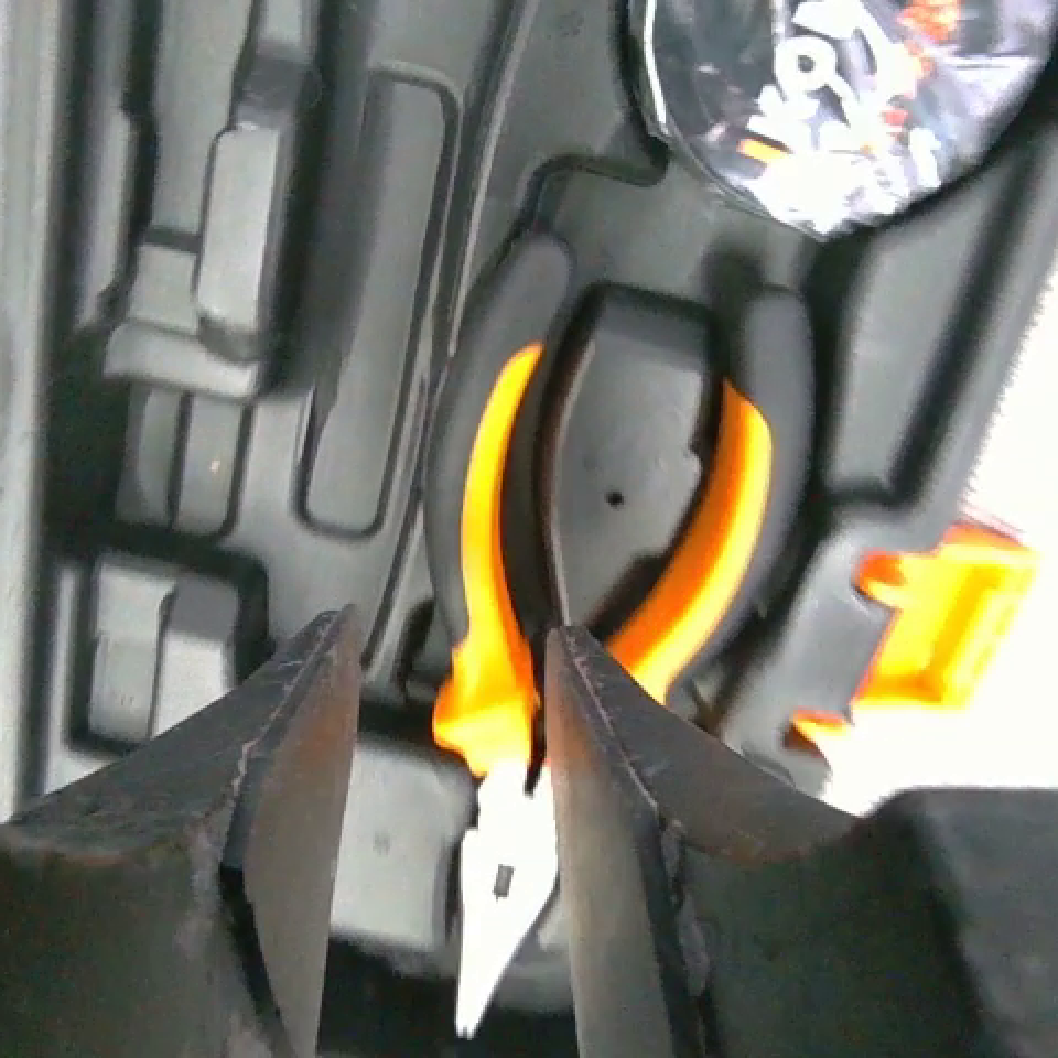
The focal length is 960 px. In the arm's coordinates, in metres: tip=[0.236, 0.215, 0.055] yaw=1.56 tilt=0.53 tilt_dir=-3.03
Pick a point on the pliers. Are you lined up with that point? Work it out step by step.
Pliers: pixel (706, 596)
Where the gripper would land: (456, 600)
Error right in the picture ~ 0.041 m
Error up in the picture ~ 0.005 m
Picture right, in the arm's axes = (cos(yaw), sin(yaw)) = (cos(1.56), sin(1.56)) = (0.011, 1.000)
Picture up, in the arm's axes = (-sin(yaw), cos(yaw)) = (-1.000, 0.011)
Move = error right * picture right + error up * picture up = 0.041 * (0.011, 1.000) + 0.005 * (-1.000, 0.011) = (-0.005, 0.041) m
Goal = tip + move = (0.236, 0.215) + (-0.005, 0.041) = (0.231, 0.256) m
Length of the move = sqrt((-0.005)**2 + 0.041**2) = 0.041 m
Lined up (within 0.02 m)? 0.041 >= 0.02, so no
